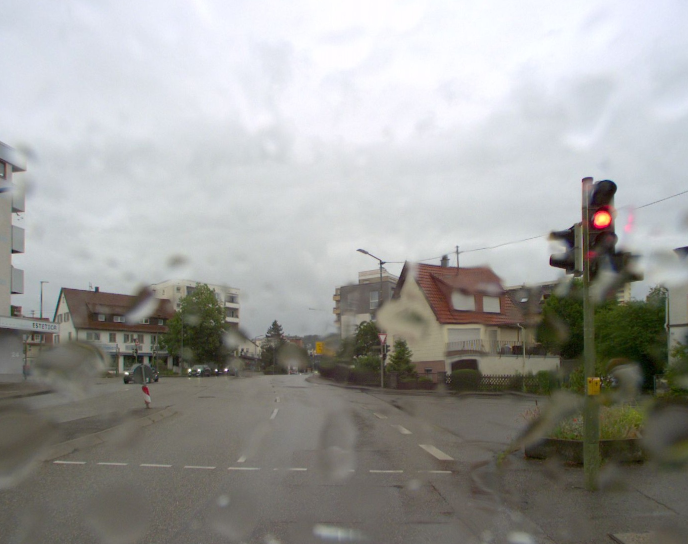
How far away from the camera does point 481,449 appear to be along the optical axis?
329 inches

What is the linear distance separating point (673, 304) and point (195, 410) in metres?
22.7

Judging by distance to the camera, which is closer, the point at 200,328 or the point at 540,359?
the point at 540,359

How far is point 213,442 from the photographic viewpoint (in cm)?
905

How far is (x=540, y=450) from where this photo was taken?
267 inches

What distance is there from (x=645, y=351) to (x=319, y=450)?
84.6ft

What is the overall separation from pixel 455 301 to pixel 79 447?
1132 inches

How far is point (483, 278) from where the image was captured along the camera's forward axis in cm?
3856

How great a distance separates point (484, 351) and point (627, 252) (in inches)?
1160

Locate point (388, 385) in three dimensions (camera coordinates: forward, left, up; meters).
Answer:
(30.85, -2.93, -7.35)

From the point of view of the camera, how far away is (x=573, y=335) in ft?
127

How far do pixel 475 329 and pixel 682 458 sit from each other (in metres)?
27.7

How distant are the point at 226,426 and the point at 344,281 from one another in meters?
51.7

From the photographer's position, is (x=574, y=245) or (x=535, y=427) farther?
(x=535, y=427)

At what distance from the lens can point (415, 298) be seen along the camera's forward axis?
118 ft

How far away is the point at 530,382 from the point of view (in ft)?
81.2

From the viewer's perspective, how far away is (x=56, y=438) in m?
8.47

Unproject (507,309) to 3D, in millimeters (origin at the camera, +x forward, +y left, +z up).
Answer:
(36736, -12293, -2874)

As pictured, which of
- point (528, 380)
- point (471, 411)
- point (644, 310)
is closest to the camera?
point (471, 411)

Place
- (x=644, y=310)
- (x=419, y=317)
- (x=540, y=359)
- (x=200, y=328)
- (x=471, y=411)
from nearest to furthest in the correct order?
(x=471, y=411) → (x=644, y=310) → (x=540, y=359) → (x=419, y=317) → (x=200, y=328)

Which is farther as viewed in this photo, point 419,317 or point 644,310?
point 419,317

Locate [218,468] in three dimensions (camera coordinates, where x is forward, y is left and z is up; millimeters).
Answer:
(6767, 1867, -2861)

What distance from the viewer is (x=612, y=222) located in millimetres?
5462
